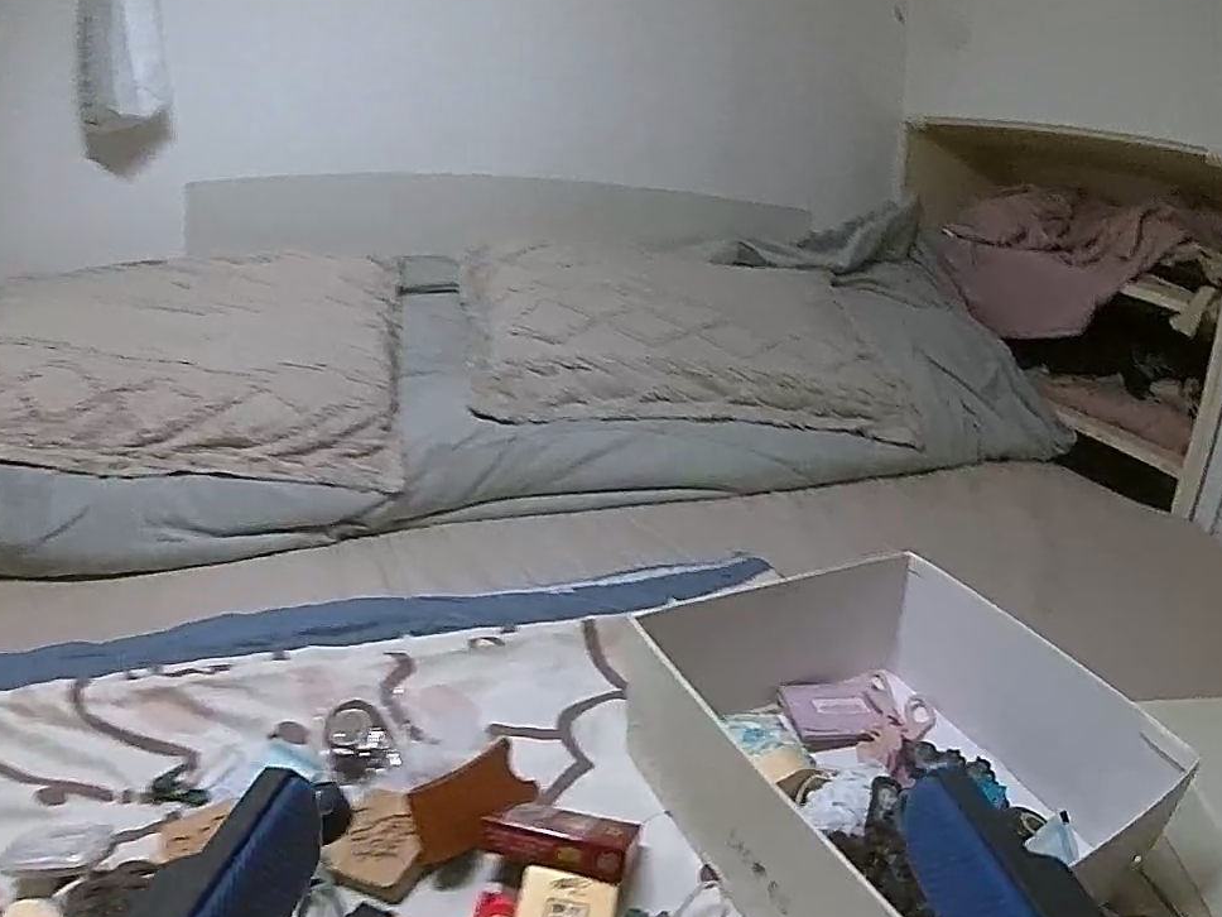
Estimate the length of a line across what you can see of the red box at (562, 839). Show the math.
True span ≈ 8.6 cm
Endpoints: (485, 823), (631, 855)
Span in pixels = √((631 − 485)² + (855 − 823)²) = 149 px
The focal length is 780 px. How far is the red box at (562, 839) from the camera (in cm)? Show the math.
Distance = focal length × true span ÷ span in pixels = 780 × 8.6 ÷ 149 = 45.0 cm
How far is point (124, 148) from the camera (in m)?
0.91
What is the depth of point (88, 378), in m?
0.75
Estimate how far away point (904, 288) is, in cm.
137.1
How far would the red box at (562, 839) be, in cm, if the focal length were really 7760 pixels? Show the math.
Distance = focal length × true span ÷ span in pixels = 7760 × 8.6 ÷ 149 = 447.9 cm
